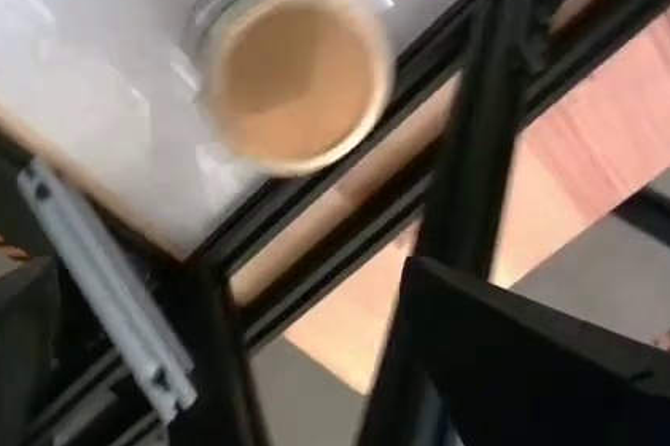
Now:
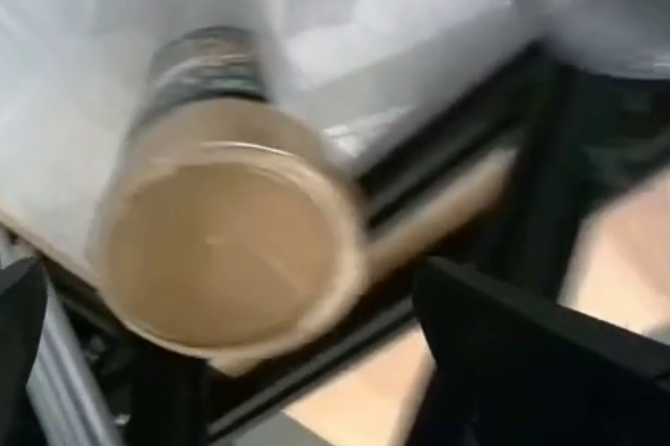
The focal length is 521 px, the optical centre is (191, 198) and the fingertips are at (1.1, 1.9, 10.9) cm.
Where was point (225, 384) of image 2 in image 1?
[240, 310]
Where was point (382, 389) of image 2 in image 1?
[366, 302]
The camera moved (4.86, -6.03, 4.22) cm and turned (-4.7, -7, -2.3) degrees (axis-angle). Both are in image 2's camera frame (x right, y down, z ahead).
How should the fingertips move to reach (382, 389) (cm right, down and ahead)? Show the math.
Same point in image 1: (366, 302)
Lens distortion: small
With the camera's turn undone = (366, 302) rotated by (4.7, 7, 2.3) degrees = (434, 271)
Shift in y = 271 - 389 = -118 px
Pixels from centre = 271 - 198 = 73 px
Depth = (focal length * move down - pixels from centre * move ahead) / shift = (521 * (-6.03) - 73 * 4.22) / (-118) = (-3141.63 - 308.06) / (-118) = -3449.69 / (-118) = 29.2 cm
Right of the camera = (x - centre x) * depth / focal length = (382 - 191) * 29.2 / 521 = 10.7 cm
Down from the camera = (y - centre y) * depth / focal length = (389 - 198) * 29.2 / 521 = 10.7 cm
From the fingertips = (right, down, depth) - fingertips = (10.7, 10.7, 29.2) - (1.1, 1.9, 10.9) = (9.6, 8.8, 18.3) cm
Would closing now pinch that exact spot? no
